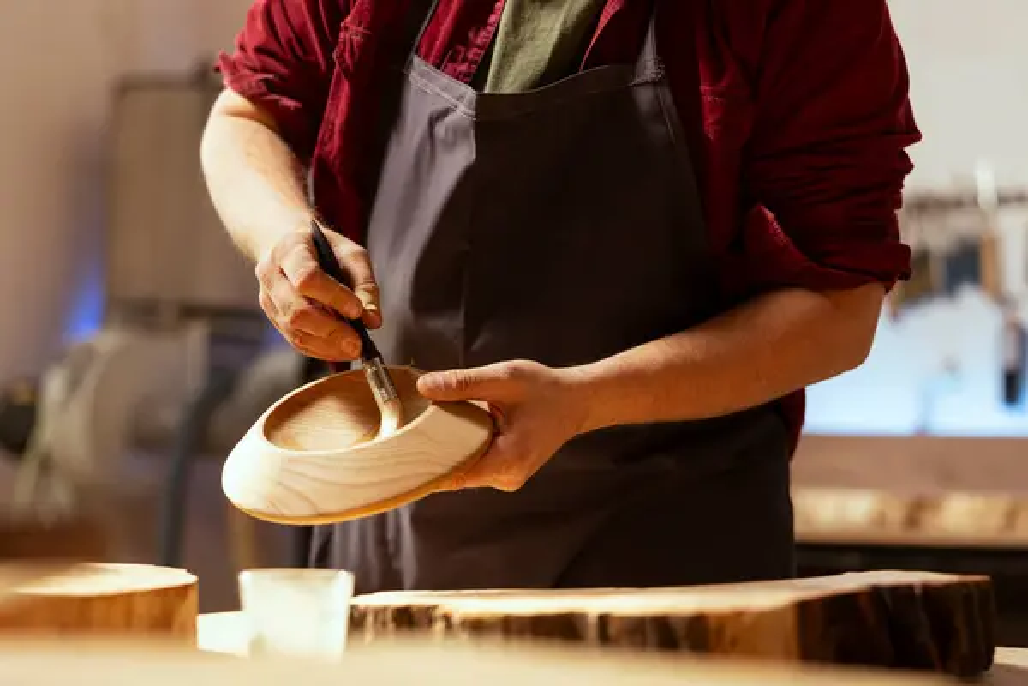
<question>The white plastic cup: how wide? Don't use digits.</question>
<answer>Eight centimetres</answer>
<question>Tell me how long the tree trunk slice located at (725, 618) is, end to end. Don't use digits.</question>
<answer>Forty-four centimetres</answer>
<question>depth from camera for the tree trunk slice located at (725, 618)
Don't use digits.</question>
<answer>One hundred fifty-two centimetres</answer>
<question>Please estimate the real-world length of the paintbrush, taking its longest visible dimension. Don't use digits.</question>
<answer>Eighteen centimetres</answer>
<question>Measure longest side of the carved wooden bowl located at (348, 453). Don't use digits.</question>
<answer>Twenty centimetres</answer>
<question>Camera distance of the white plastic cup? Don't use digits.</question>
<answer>One hundred sixty-one centimetres</answer>
